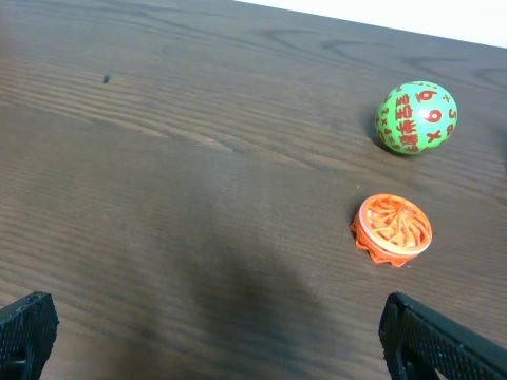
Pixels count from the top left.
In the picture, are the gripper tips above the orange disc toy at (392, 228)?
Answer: No.
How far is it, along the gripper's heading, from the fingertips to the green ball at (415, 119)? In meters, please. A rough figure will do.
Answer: 0.22 meters.
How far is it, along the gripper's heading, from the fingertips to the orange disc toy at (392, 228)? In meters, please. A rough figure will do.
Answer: 0.14 meters.
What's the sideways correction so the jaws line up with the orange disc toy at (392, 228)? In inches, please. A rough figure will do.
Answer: Right 5 inches.
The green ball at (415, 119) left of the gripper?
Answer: No.
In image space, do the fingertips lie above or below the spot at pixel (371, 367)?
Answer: Above.
